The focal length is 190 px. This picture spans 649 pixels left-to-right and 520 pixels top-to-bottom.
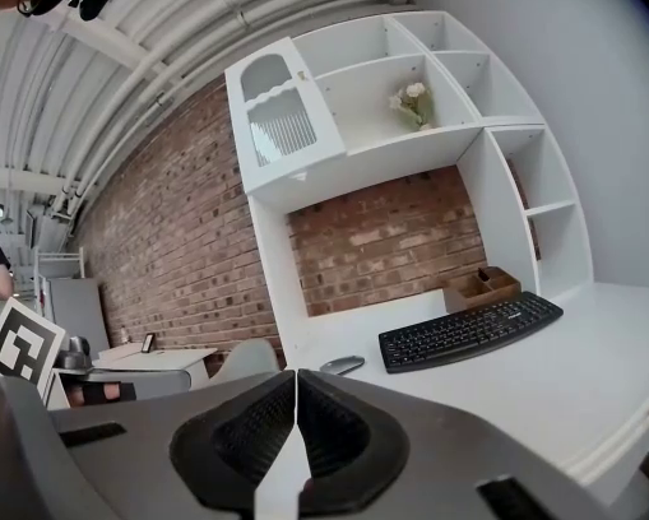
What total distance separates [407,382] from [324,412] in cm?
31.2

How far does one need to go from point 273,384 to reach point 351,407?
41 mm

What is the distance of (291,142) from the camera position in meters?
0.496

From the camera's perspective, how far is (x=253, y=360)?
695 millimetres

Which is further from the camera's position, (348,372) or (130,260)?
(130,260)

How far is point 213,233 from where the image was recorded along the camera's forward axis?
90.7 centimetres

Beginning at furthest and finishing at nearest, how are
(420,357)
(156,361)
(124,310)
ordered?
(124,310)
(156,361)
(420,357)

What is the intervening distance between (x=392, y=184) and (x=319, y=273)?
0.470m

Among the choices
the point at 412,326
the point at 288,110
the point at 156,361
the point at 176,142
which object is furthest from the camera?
the point at 176,142

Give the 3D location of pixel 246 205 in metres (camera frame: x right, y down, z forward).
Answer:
(-0.372, -0.270, 0.875)

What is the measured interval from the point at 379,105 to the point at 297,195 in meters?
0.497

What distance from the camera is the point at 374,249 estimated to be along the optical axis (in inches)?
29.89

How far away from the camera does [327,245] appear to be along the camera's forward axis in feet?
2.605

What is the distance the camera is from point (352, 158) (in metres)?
0.493

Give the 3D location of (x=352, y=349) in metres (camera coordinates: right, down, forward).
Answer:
(0.084, 0.252, 0.512)

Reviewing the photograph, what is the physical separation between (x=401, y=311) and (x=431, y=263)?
0.756 ft

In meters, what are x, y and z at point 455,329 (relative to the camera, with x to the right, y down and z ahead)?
(0.303, 0.150, 0.388)

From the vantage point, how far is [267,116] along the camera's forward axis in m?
0.519

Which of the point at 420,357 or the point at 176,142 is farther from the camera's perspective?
the point at 176,142

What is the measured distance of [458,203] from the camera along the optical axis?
2.310 ft

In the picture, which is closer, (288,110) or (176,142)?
(288,110)

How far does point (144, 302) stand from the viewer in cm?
102.7

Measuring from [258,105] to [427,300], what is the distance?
873 mm
